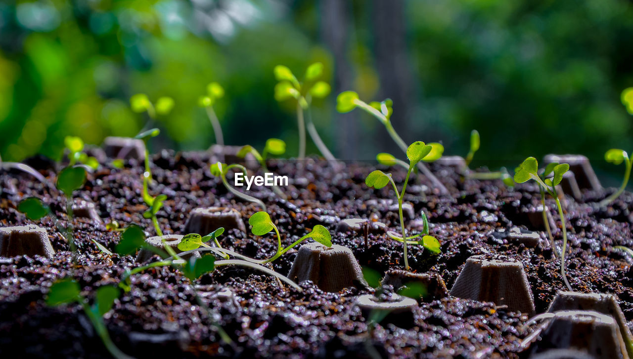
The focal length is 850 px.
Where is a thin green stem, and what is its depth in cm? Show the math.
Position in the image: (400, 142)
Edge pixels: (359, 99), (446, 193)
Apparent size = sqrt((446 - 359)^2 + (193 - 99)^2) = 128 px
Physical size ≈ 6.1 cm
Depth = focal length * physical size / apparent size = 850 * 6.1 / 128 = 40.5 cm
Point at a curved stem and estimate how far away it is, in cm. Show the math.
Position in the image: (564, 244)
Edge pixels: (558, 196), (570, 291)
Apparent size = sqrt((570 - 558)^2 + (291 - 196)^2) = 96 px
Physical size ≈ 3.3 cm
Depth = focal length * physical size / apparent size = 850 * 3.3 / 96 = 29.2 cm
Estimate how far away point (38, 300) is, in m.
0.247
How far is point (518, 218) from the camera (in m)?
0.372
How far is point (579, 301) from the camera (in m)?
0.267
